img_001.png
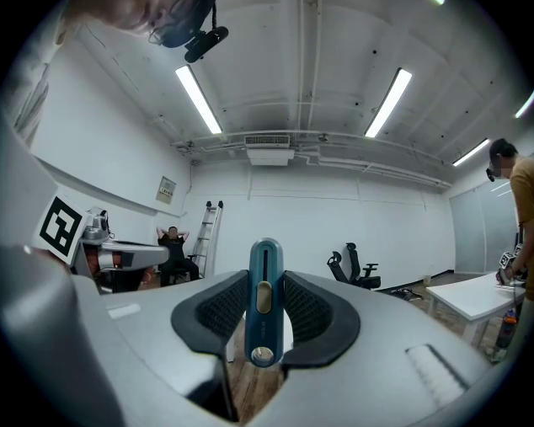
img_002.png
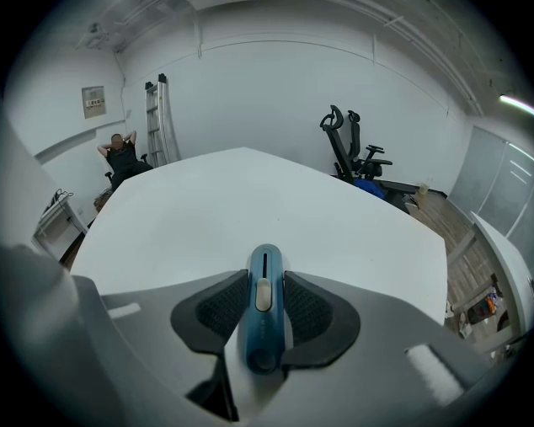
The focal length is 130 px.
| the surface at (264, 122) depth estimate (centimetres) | 524 |
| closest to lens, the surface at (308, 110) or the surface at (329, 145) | surface at (308, 110) |
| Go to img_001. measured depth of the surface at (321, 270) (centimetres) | 723 |
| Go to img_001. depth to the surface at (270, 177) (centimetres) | 929 |
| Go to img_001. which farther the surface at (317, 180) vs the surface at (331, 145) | surface at (317, 180) |
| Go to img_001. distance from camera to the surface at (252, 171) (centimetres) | 962 |
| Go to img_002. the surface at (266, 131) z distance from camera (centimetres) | 548 |
